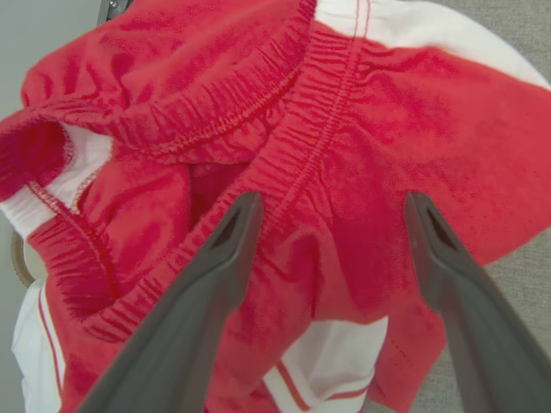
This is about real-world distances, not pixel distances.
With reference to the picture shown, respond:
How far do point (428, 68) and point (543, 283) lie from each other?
11.5 centimetres

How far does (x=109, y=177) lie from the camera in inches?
5.71

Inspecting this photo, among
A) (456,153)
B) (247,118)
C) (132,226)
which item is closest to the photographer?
(456,153)

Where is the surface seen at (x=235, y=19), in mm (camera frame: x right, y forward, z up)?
(-15, 133, 71)

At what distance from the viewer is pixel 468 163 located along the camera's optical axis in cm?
10.0

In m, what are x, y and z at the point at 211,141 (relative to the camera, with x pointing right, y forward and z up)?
(-0.021, 0.123, 0.022)

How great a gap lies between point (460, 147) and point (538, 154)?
0.027 meters

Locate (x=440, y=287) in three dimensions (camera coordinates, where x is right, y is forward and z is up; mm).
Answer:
(36, 76, -18)

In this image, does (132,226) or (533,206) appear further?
(132,226)

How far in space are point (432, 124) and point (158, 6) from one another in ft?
0.402

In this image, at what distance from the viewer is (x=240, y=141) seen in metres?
0.121

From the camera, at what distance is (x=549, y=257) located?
149 millimetres

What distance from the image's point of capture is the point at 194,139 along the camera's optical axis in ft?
0.401

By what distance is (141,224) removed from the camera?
142 mm

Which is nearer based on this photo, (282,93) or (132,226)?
(282,93)

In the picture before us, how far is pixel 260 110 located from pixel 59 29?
610 mm

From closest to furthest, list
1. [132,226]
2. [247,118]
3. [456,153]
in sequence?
[456,153] → [247,118] → [132,226]

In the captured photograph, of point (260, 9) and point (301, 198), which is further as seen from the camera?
point (260, 9)

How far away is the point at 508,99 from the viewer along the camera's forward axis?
101 mm

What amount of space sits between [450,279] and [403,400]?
0.351ft

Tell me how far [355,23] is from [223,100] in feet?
0.163

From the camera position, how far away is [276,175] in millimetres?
107

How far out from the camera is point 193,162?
0.132 metres
